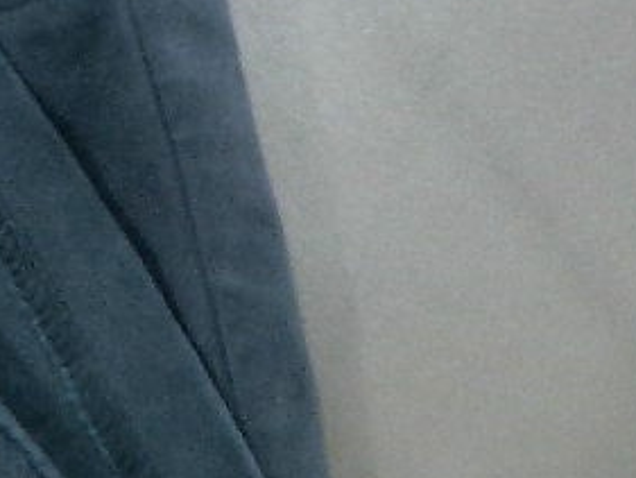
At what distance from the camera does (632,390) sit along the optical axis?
0.18 metres

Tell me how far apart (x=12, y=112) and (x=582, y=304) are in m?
0.10

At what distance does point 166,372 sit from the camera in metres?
0.17

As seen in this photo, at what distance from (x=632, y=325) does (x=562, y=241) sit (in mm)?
18

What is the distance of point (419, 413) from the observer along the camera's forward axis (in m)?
0.18

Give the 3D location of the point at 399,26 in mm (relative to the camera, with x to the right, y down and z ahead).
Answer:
(14, -38, 187)

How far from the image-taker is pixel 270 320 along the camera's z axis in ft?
0.57

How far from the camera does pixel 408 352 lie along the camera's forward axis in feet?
0.59

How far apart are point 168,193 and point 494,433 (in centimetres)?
6.8

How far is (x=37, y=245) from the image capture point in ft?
0.57

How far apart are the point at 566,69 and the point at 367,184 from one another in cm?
4.0

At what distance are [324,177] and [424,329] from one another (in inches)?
1.23

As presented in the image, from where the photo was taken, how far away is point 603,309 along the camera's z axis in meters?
0.18

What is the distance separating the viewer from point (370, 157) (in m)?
0.18

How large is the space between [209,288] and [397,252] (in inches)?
1.31

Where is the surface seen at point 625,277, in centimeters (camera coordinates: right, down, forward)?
(5.2, 0.6, 18.2)

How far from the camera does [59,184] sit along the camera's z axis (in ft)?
0.58

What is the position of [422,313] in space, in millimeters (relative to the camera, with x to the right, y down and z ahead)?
(18, 13, 182)
